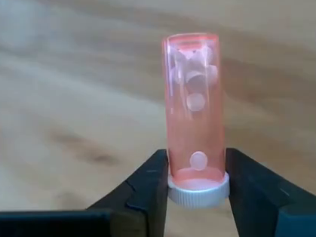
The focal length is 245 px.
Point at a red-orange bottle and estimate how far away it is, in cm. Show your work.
Pixel: (194, 124)
Endpoints: (192, 33), (199, 206)
Size in the image = √((199 − 192)² + (206 − 33)²) = 173 px
Actual size ≈ 6.4 cm
Depth = focal length × actual size / size in the image = 245 × 6.4 / 173 = 9.1 cm
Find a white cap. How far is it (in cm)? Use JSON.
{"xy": [197, 194], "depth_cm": 8.6}
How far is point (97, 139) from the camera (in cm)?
17.2
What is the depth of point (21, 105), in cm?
19.0
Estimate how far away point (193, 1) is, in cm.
13.4
